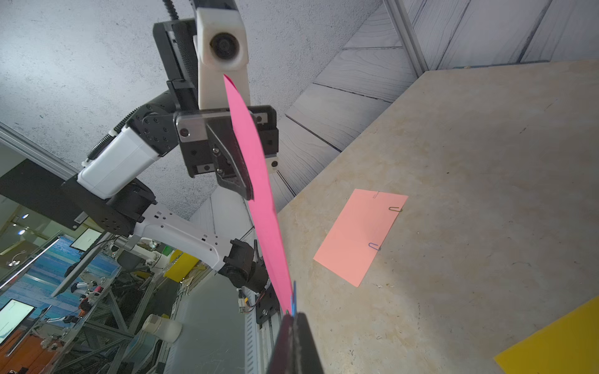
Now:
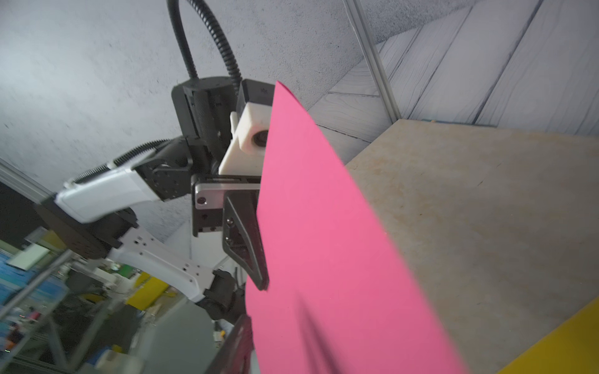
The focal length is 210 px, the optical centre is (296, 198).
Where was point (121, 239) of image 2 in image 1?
[143, 215]
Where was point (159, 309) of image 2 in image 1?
[192, 280]
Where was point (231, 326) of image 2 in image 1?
[254, 294]
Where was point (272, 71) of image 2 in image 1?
[279, 31]
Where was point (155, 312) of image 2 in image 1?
[189, 283]
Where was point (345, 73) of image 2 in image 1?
[360, 24]
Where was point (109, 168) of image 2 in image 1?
moved
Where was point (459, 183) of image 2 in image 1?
[496, 133]
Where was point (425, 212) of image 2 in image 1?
[453, 170]
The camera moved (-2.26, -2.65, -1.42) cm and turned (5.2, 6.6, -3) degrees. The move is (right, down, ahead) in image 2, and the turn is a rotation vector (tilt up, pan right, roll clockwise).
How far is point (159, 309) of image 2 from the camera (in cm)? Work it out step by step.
In image 1: (192, 280)
Lens distortion: small, but non-square pixels can throw off triangulation
Estimated depth ≈ 84.6 cm
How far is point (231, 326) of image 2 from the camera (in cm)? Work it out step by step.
In image 1: (254, 294)
Lens distortion: small, but non-square pixels can throw off triangulation
Estimated depth ≈ 53.7 cm
